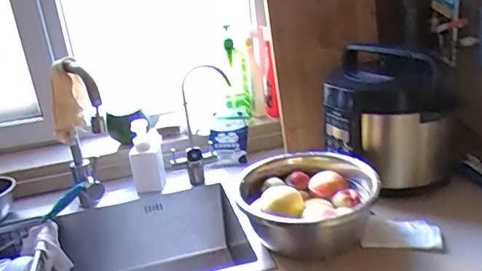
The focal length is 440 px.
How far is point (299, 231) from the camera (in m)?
0.824
